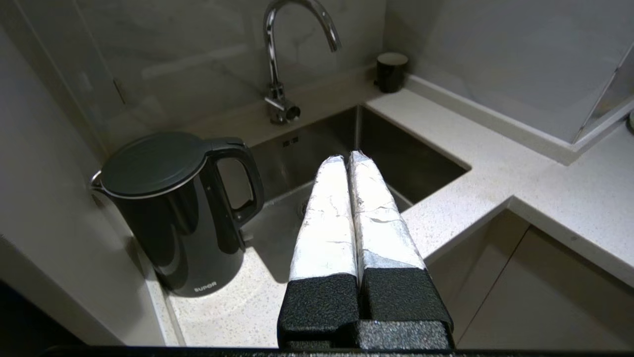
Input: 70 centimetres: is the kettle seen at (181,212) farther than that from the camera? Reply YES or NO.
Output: NO.
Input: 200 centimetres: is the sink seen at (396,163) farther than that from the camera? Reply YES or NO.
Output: NO.
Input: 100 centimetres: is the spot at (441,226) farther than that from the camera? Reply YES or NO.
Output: NO.
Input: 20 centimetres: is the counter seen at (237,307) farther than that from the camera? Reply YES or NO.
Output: YES.
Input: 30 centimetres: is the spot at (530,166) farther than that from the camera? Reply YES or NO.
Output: YES.
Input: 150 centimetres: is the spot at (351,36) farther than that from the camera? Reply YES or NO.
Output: NO.
